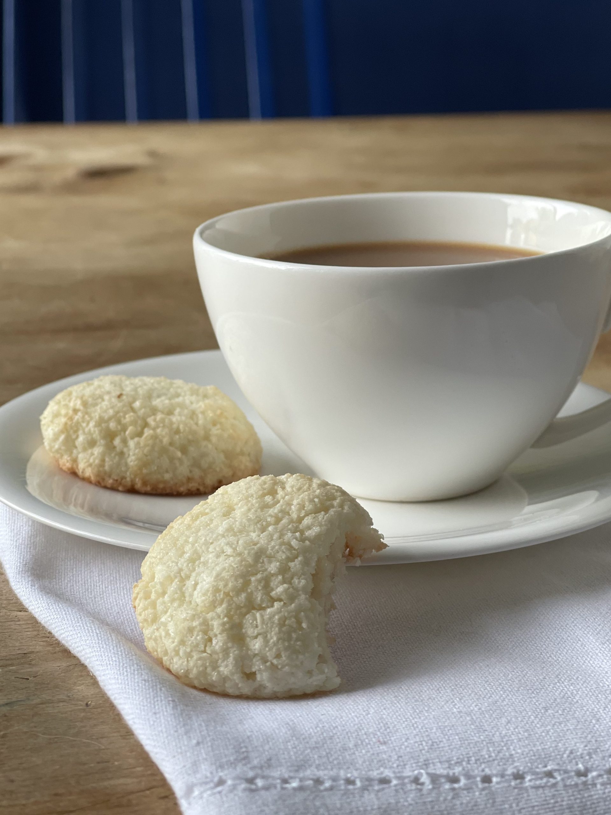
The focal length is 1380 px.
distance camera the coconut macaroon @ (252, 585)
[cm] 26.0 cm
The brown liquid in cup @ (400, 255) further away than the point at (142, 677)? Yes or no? yes
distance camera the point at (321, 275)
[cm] 30.5 cm
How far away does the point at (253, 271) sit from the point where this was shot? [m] 0.315 m
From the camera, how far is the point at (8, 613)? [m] 0.288 m
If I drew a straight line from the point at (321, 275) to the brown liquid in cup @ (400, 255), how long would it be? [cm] 7.6 cm
